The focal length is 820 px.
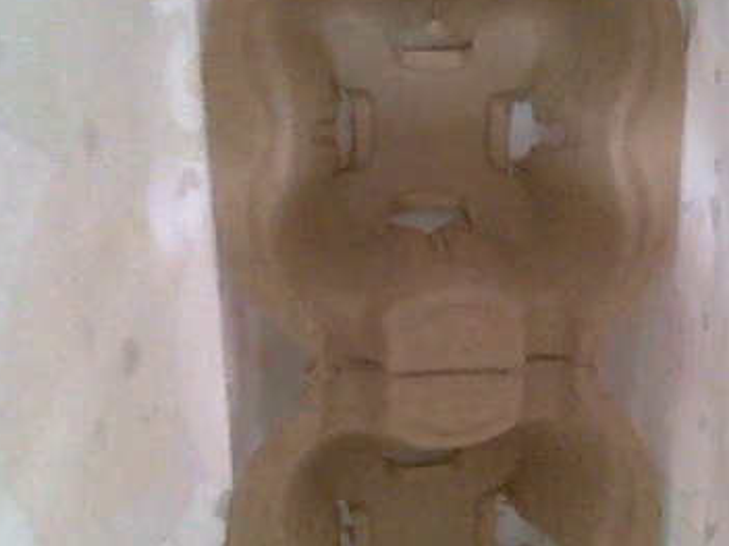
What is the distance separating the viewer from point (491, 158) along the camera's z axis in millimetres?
189

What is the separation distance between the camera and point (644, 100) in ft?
0.522

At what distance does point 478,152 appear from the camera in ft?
0.618

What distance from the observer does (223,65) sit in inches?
6.28

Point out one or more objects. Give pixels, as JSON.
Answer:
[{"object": "brown pulp cup carrier", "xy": [445, 347]}]
